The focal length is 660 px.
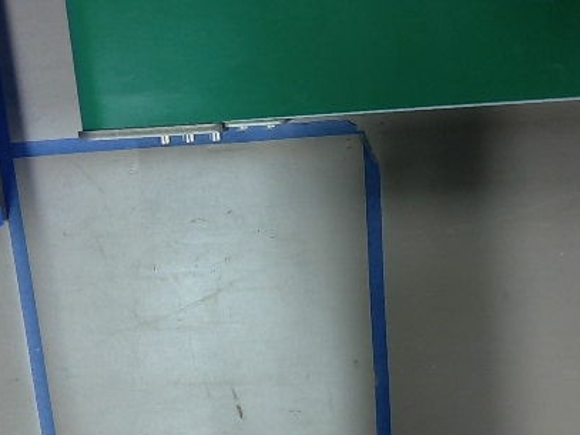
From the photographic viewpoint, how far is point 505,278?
0.446 metres

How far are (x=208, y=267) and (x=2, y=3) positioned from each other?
21.2cm

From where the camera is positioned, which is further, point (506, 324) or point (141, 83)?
point (506, 324)

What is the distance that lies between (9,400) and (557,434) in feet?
1.292

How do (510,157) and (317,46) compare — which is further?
(510,157)

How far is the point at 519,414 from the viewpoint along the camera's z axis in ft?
1.515

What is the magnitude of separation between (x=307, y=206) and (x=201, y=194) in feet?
0.232

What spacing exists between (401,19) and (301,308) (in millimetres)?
203

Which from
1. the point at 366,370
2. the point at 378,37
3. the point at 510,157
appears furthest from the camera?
the point at 366,370

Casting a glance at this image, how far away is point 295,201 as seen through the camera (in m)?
0.444

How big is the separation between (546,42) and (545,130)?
90 millimetres

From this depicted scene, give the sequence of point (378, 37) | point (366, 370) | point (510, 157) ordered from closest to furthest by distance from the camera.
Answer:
point (378, 37), point (510, 157), point (366, 370)

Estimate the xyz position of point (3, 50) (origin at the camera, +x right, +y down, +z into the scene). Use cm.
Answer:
(-18.3, -10.7, 43.5)

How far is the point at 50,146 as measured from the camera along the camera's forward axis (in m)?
0.444

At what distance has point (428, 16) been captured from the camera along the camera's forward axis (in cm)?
35.3

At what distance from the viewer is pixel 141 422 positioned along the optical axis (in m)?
0.474

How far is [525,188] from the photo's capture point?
0.436m

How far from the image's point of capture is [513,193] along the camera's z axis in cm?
43.7

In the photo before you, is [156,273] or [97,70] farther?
[156,273]

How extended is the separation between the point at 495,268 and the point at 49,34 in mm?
330

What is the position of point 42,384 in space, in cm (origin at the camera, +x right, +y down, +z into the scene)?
(-17.6, 11.9, 47.2)

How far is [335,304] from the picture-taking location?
45.4 cm

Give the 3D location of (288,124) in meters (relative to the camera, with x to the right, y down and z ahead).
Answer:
(-0.001, -0.060, 0.435)
